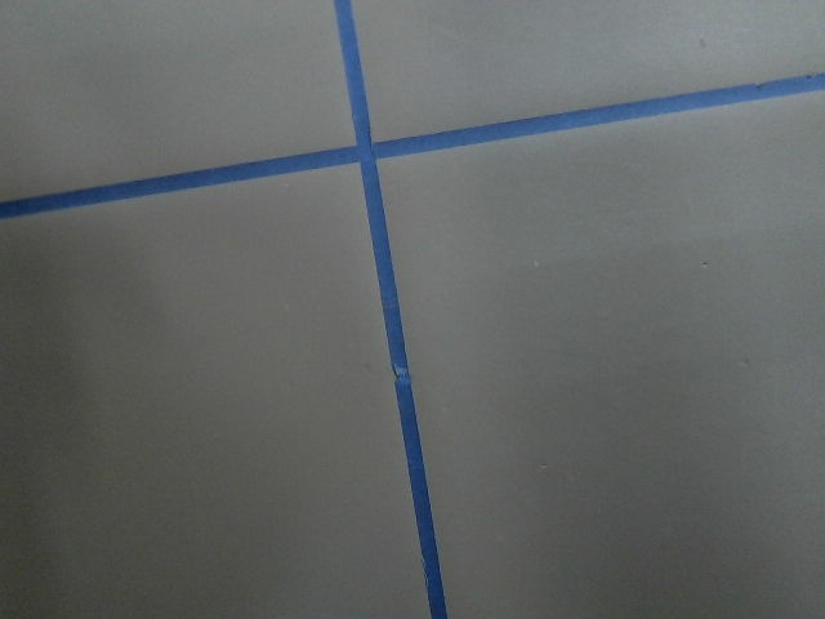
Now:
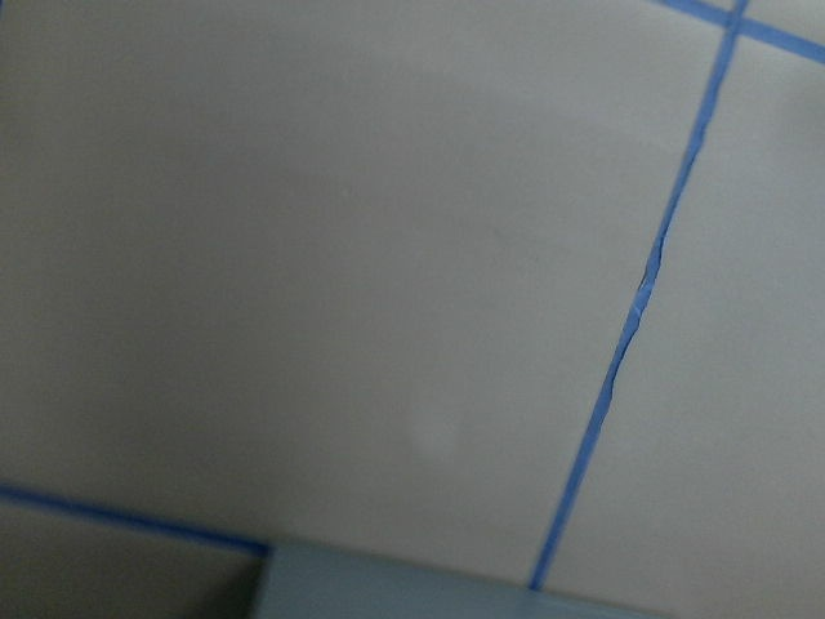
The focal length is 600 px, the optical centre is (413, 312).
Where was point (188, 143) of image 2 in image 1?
[593, 371]
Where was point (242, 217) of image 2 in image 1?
[662, 415]
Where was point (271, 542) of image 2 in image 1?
out of view
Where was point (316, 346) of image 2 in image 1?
[768, 504]
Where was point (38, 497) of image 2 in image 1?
out of view
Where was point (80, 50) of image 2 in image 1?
[477, 333]
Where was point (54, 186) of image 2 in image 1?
[493, 457]
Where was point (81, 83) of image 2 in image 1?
[487, 359]
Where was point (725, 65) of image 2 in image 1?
out of view
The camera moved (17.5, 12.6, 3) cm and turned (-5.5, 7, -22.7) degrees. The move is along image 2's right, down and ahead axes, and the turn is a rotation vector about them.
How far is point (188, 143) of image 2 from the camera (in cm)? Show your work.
Same point in image 1: (593, 371)
Lens distortion: small
With the camera's turn undone = (593, 371) rotated by (5.5, -7, 22.7) degrees = (492, 362)
Disparity in x = 492 - 188 = 304 px
Pixels from centre = 492 - 413 = 79 px
Depth = (focal length × move right - pixels from centre × move ahead) / disparity = (600 × 17.5 - 79 × 3) / 304 = (10500 - 237) / 304 = 10263 / 304 = 33.8 cm
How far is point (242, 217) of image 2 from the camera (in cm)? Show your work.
Same point in image 1: (662, 415)
Lens distortion: small
With the camera's turn undone = (662, 415) rotated by (5.5, -7, 22.7) degrees = (534, 424)
Disparity in x = 534 - 242 = 292 px
Pixels from centre = 534 - 413 = 121 px
Depth = (focal length × move right - pixels from centre × move ahead) / disparity = (600 × 17.5 - 121 × 3) / 292 = (10500 - 363) / 292 = 10137 / 292 = 34.7 cm
